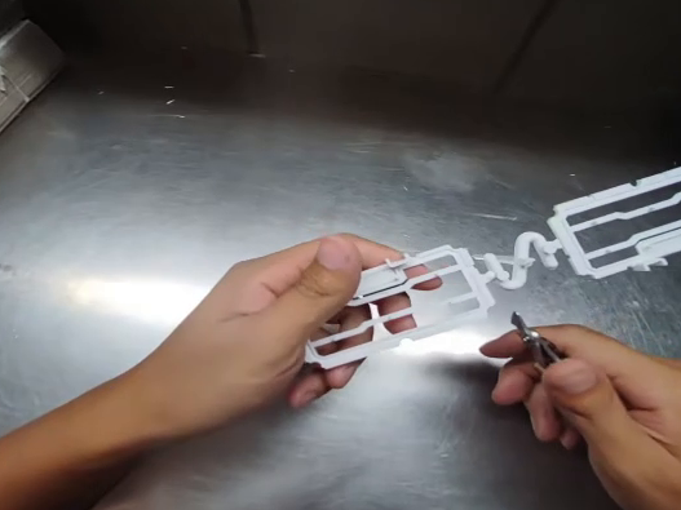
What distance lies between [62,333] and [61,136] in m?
0.226

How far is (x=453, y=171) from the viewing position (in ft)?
1.169

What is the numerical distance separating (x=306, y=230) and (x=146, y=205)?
5.10 inches

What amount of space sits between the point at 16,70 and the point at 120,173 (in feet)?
0.511

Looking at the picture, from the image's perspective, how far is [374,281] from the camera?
18.0 centimetres

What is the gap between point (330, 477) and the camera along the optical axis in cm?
24.7

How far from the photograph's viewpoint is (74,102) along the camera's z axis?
371 mm

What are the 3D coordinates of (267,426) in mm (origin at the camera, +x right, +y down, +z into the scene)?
(-44, 135, 259)

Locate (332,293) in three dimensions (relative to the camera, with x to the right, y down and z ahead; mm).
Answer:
(-3, 19, 155)

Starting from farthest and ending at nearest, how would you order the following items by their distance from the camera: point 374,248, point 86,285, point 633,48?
point 633,48 > point 86,285 > point 374,248

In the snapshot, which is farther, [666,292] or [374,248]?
[666,292]

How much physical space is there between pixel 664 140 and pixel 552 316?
275 millimetres

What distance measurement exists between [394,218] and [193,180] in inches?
6.75

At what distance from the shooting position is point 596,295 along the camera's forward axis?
0.314m

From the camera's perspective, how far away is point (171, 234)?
0.313 metres

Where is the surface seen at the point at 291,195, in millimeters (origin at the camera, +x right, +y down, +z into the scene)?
(-40, -66, 334)

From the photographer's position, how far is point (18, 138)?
0.353 m

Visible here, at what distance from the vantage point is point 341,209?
0.330 m

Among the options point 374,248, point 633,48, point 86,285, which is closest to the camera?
point 374,248

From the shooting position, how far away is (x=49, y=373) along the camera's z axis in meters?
0.268

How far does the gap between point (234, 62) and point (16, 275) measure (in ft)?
1.059
